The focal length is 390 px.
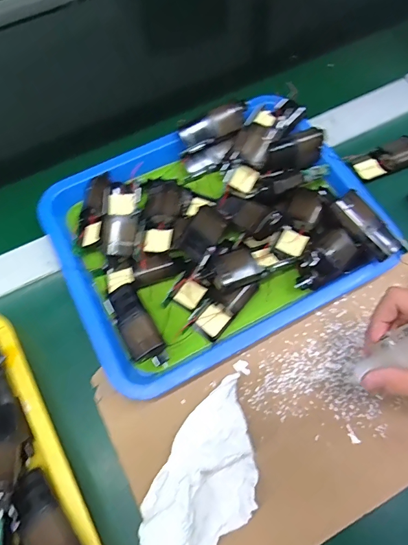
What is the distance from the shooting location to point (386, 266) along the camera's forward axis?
1.300ft

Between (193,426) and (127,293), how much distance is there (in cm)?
14.5

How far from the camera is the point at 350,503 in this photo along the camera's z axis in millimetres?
346

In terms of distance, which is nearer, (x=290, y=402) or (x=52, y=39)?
(x=290, y=402)

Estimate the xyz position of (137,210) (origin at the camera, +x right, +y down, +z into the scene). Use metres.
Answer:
(-0.071, -0.066, 0.411)

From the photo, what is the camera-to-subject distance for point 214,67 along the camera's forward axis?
3.331ft

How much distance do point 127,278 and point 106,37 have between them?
88.6 cm

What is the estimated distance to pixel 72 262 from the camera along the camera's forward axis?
404 mm

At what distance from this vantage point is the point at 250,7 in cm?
89.6

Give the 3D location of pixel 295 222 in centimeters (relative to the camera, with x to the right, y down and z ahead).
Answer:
(9.5, -5.2, 40.6)

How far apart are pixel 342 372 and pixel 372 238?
13.7 cm

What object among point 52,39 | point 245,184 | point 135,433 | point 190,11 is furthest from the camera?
point 52,39

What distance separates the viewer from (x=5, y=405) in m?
0.360

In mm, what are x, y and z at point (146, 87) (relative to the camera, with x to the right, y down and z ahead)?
(-166, -528, 1099)

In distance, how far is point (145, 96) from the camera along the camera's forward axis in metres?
1.123

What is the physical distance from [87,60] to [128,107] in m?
0.162

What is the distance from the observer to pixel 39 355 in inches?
16.20

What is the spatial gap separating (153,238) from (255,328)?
14.2 cm

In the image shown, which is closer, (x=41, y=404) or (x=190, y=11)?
(x=41, y=404)

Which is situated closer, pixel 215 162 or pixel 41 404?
pixel 41 404

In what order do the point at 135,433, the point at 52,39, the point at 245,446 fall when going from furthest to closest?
the point at 52,39
the point at 135,433
the point at 245,446

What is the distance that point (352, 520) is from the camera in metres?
0.341

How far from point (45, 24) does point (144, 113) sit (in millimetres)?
331
